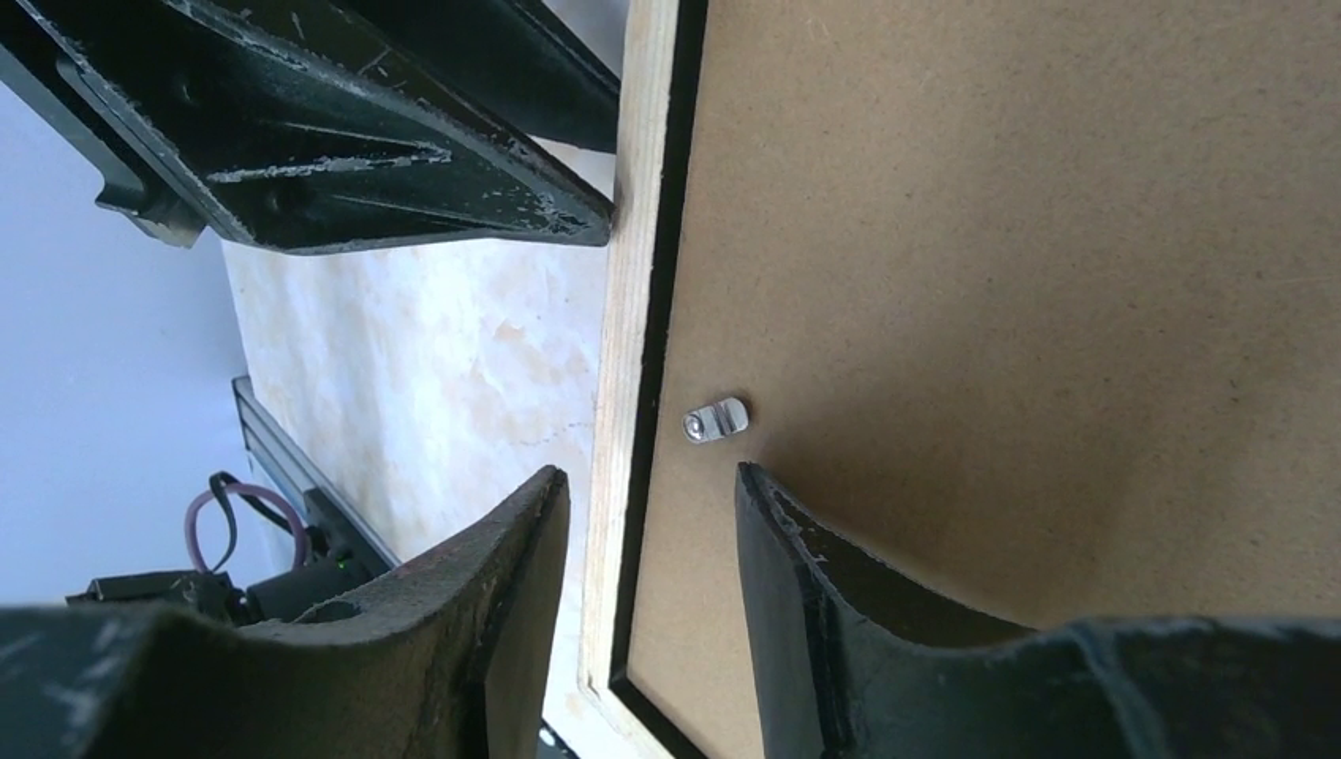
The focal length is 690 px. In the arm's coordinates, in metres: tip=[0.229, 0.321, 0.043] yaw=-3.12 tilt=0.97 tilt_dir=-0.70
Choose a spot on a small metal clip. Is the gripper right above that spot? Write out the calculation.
Small metal clip: at (718, 419)
Going straight down, the gripper lands at: (705, 459)
Offset right in the picture ≈ 0.006 m
Offset up in the picture ≈ 0.013 m
Picture right, in the arm's axes = (cos(yaw), sin(yaw)) = (cos(-3.12), sin(-3.12)) = (-1.000, -0.022)
Picture up, in the arm's axes = (-sin(yaw), cos(yaw)) = (0.022, -1.000)
Move = offset right · picture right + offset up · picture up = 0.006 · (-1.000, -0.022) + 0.013 · (0.022, -1.000) = (-0.006, -0.013) m
Target = tip + move = (0.229, 0.321) + (-0.006, -0.013) = (0.223, 0.308) m
Distance to move = √((-0.006)² + (-0.013)²) = 0.014 m
Lined up (within 0.02 m)? 0.014 < 0.02, so yes
